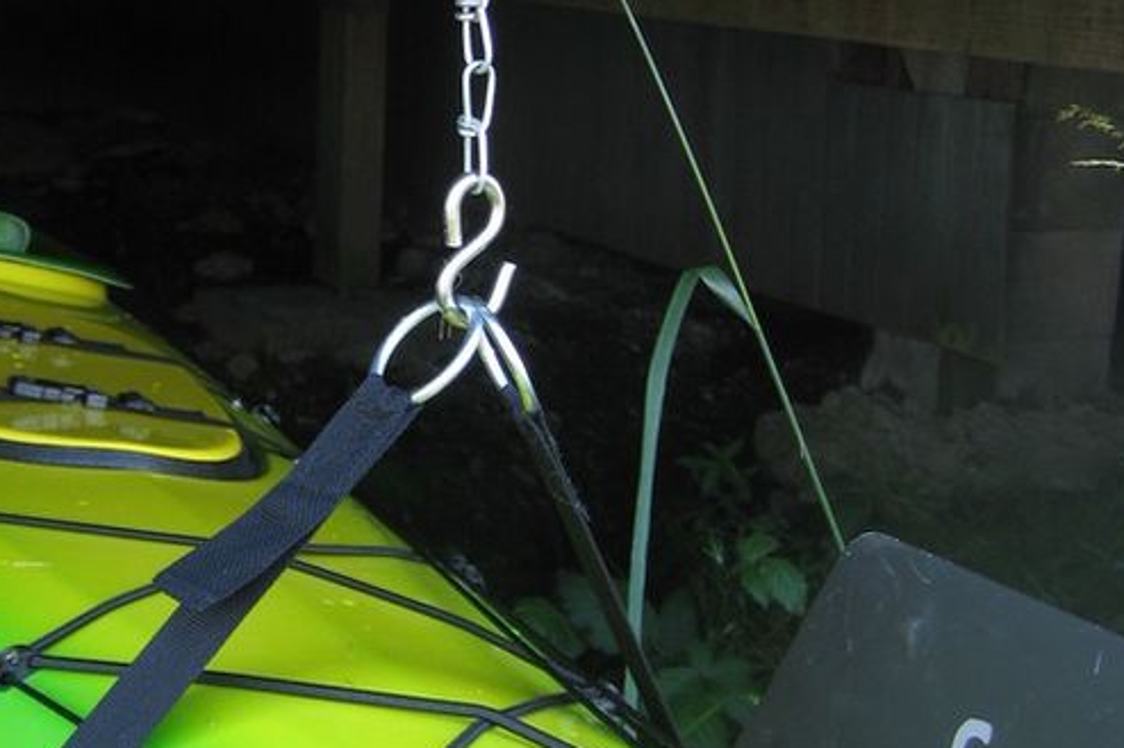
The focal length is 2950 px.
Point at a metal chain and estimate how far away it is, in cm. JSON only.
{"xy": [476, 62], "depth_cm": 135.2}
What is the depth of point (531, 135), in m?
4.486
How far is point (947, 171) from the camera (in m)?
3.093
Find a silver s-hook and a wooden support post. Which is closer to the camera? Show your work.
Silver s-hook: at (469, 246), depth ~ 137.3 cm
Wooden support post: at (351, 126), depth ~ 390.7 cm
Compare the depths: 137.3 < 390.7
Closer: silver s-hook
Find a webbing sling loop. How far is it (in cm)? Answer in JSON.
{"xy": [171, 674], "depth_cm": 142.3}
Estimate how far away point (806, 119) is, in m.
3.552
